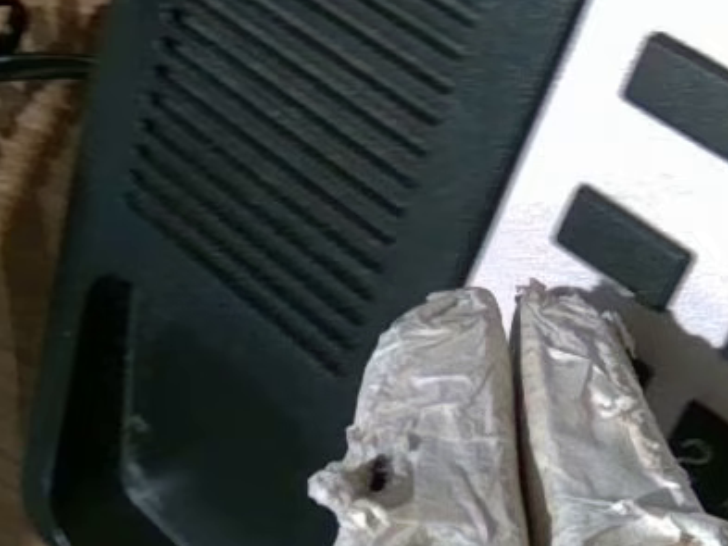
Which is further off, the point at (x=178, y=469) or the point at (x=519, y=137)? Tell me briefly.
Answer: Looks like the point at (x=178, y=469).
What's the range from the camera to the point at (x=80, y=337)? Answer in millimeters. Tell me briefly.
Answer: Estimated at 191 millimetres.
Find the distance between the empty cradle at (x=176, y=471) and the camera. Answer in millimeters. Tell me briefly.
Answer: 196 millimetres.
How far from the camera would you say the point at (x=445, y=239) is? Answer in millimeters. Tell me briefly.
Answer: 138 millimetres.
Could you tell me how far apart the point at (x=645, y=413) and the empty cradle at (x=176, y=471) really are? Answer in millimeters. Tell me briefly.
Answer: Best guess: 113 millimetres.
